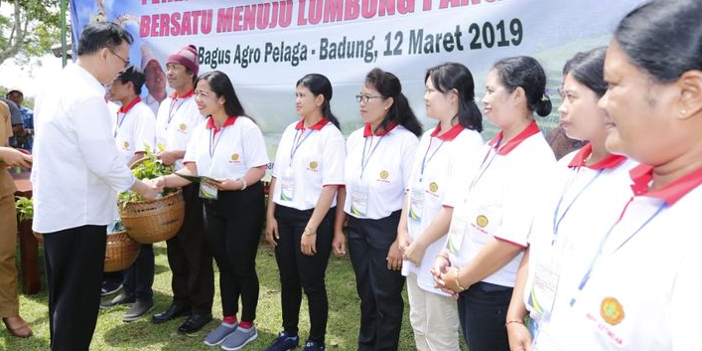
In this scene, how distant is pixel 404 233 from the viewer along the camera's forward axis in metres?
2.41

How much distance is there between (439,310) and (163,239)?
1.68m

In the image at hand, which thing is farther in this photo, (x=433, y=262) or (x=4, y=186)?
(x=4, y=186)

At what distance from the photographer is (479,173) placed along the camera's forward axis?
1888 mm

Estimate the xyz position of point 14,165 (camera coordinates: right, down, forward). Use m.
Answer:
(-2.02, -0.06, 3.02)

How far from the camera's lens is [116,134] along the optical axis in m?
3.76

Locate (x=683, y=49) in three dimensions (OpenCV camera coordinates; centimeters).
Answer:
(49, -19, 75)

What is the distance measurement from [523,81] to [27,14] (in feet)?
73.2

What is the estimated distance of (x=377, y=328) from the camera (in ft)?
8.95

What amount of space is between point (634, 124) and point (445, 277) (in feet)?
3.90

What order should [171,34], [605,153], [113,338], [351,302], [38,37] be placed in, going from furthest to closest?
[38,37], [171,34], [351,302], [113,338], [605,153]

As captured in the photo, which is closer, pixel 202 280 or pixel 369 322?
pixel 369 322

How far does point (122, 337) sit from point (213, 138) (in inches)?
58.1

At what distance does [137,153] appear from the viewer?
3.72 m

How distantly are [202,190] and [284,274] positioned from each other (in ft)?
2.29

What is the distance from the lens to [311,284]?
9.41ft

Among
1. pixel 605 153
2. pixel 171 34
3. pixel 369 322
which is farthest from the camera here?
pixel 171 34

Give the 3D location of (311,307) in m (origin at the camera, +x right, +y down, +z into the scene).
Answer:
(-0.23, 0.77, 2.94)

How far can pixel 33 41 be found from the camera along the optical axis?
22352 mm

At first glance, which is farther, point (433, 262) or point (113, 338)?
point (113, 338)

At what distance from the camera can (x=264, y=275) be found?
4525 mm

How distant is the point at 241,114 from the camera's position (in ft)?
10.1

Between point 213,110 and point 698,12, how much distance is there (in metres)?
2.62
